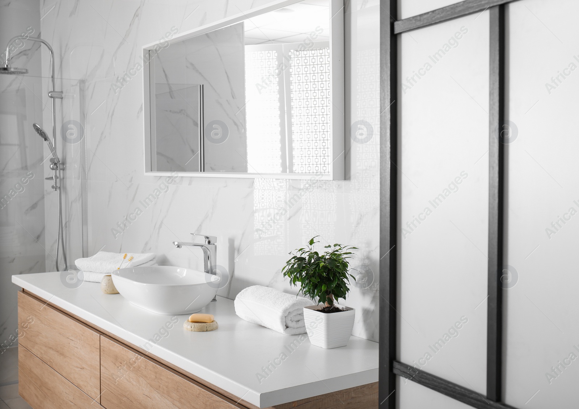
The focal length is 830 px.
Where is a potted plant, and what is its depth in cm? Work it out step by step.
Position in the image: (324, 290)
Opposite edges: (314, 238), (333, 347)
Size in the image = √((333 − 314)² + (347 − 238)²) = 111 px
True size ≈ 29.3 cm
Distance from the camera = focal length × true size ÷ size in the image = 830 × 29.3 ÷ 111 = 219.1 cm
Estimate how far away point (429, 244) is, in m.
1.75
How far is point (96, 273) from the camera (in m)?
3.00
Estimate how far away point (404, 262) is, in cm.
179.7
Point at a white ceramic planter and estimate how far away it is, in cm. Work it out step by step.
Position in the image: (329, 326)
Opposite edges: (305, 323), (351, 328)
Size in the image = √((351 − 305)² + (328 − 323)²) = 46 px
True size ≈ 12.3 cm
Distance from the camera = focal length × true size ÷ size in the image = 830 × 12.3 ÷ 46 = 221.9 cm
